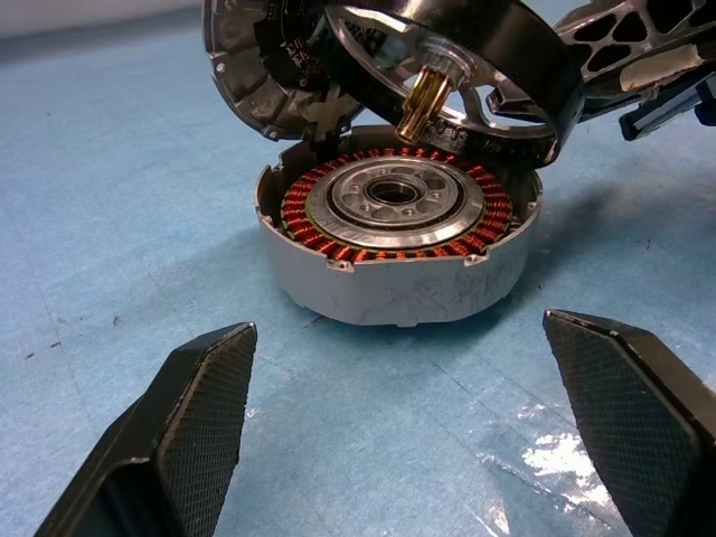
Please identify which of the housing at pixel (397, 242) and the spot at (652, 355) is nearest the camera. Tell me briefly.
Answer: Closer: the spot at (652, 355)
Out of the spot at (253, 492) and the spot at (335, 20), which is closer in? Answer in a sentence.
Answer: Pretty sure it's the spot at (253, 492).
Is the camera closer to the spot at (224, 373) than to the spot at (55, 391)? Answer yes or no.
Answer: Yes
